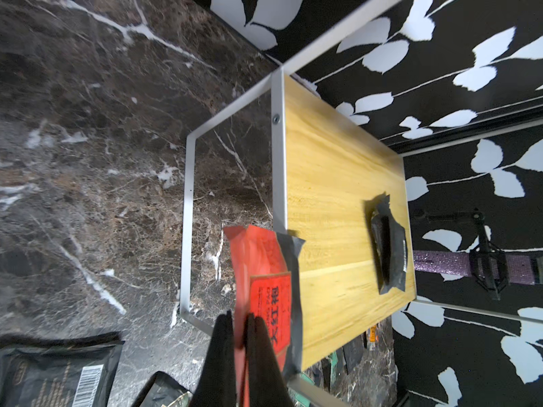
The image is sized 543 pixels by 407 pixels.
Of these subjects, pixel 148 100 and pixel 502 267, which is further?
pixel 502 267

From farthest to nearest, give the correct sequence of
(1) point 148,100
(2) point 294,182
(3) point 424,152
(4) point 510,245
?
(3) point 424,152, (4) point 510,245, (1) point 148,100, (2) point 294,182

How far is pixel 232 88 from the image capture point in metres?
0.346

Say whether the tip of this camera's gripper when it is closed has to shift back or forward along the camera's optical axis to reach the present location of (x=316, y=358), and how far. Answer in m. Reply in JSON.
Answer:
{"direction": "forward", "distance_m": 0.071}

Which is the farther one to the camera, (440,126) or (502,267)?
(440,126)

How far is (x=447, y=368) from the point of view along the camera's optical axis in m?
0.711

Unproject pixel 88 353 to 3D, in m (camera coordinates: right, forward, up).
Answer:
(-0.162, 0.189, -0.124)

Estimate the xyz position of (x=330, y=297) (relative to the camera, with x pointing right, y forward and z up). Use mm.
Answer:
(45, 187, -69)

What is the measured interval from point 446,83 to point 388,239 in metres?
0.479

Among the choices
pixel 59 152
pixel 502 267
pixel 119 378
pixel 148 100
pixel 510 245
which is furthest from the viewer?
pixel 510 245

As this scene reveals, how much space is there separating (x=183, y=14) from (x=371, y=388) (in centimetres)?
80.5

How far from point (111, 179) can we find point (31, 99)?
86mm

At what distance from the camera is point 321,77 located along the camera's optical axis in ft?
1.709

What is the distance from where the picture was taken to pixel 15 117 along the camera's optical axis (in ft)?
0.552

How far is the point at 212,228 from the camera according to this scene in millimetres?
298

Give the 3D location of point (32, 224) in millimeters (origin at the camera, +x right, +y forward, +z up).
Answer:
(-198, 171, -17)

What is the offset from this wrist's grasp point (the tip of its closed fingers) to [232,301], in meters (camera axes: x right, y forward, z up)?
(-0.046, 0.217, -0.078)

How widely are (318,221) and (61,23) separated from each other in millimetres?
293

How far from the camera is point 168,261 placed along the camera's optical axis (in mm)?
252

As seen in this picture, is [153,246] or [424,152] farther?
[424,152]

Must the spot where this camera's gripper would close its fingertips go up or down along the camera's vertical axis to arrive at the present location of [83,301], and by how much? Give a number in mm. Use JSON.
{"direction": "down", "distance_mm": 35}

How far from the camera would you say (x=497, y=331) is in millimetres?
656

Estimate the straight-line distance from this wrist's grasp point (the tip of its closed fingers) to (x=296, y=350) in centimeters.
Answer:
7.1

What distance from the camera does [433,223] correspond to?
2.520 feet

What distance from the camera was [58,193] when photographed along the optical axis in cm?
18.4

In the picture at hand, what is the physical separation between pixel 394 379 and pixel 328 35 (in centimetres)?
84.8

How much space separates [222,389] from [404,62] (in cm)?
59.6
